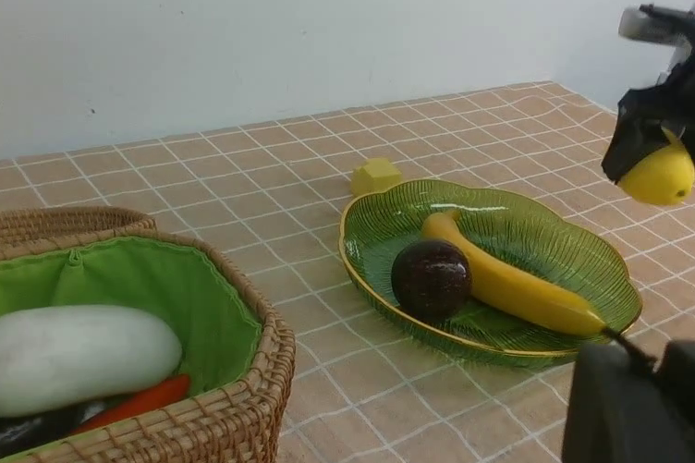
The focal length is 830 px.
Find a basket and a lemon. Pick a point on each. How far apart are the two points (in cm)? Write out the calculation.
Basket: pixel (185, 456), depth ~ 36.2 cm
Lemon: pixel (657, 182), depth ~ 69.3 cm
Gap across the image ~ 35.9 cm
Depth gap = 69.3 - 36.2 = 33.1 cm
Distance = sqrt(gap across the image**2 + depth gap**2) = sqrt(35.9**2 + 33.1**2) = 48.8 cm
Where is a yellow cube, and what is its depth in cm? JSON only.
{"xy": [377, 175], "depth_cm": 80.9}
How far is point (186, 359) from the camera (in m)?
0.49
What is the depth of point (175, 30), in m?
0.86
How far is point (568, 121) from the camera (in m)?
1.16
